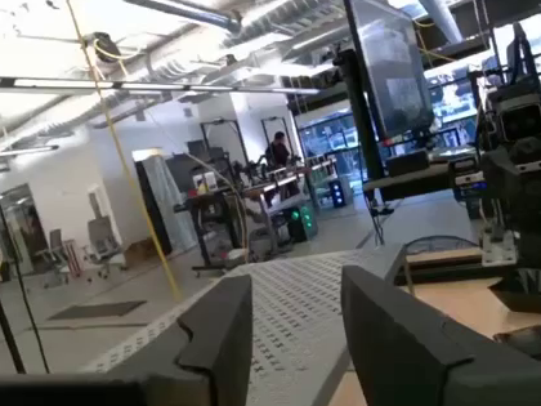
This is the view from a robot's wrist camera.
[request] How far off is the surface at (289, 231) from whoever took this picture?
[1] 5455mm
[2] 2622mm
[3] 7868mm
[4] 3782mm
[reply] 1
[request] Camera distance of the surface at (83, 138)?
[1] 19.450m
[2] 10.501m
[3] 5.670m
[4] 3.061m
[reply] 3
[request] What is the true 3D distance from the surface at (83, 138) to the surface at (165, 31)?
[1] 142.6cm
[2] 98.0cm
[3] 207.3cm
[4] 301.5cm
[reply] 3
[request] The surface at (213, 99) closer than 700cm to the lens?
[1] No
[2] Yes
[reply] 2
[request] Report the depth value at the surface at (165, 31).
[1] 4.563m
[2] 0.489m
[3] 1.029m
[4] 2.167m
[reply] 1
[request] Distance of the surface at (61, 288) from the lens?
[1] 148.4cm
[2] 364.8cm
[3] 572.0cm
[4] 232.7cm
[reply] 3
